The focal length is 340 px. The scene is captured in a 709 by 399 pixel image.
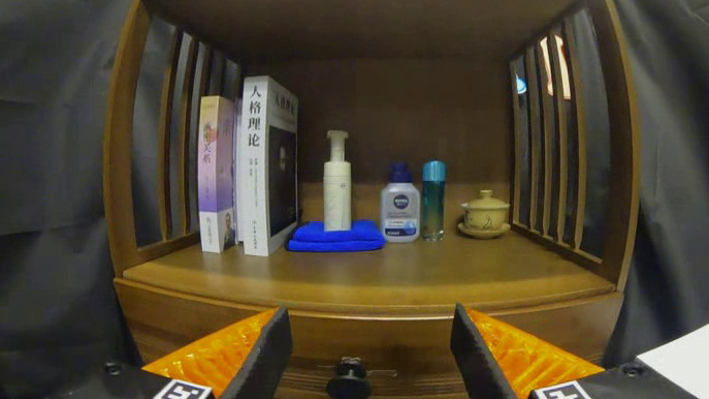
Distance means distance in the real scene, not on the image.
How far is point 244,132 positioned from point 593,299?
17.93 inches

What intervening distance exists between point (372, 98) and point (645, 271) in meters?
1.01

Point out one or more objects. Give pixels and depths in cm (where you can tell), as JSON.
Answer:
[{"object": "folded blue cloth", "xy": [335, 240], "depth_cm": 46.5}, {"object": "small blue-capped bottle", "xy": [398, 206], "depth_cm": 50.2}, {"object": "lidded ceramic cup", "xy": [485, 214], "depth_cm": 50.2}, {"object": "white pump bottle", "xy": [337, 184], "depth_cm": 51.4}, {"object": "closed drawer", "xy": [373, 372]}]

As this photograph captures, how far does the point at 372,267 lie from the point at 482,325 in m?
0.27

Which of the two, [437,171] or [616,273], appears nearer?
[616,273]

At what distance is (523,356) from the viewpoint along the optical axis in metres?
0.10

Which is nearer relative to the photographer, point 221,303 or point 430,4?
point 221,303

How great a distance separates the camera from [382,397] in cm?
26.8

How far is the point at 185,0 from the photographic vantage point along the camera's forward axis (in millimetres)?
310

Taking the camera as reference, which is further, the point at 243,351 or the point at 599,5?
the point at 599,5

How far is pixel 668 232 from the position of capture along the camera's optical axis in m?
0.67

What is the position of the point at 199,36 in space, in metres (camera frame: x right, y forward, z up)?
(-0.249, 0.431, 0.283)

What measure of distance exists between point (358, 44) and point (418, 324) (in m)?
0.50

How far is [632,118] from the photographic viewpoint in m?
0.24

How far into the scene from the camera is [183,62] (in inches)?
17.38

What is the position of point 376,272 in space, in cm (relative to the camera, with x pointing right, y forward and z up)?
(2.4, 37.7, -9.5)

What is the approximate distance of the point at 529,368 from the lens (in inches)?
3.44

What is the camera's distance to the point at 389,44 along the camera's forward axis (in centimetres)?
52.0
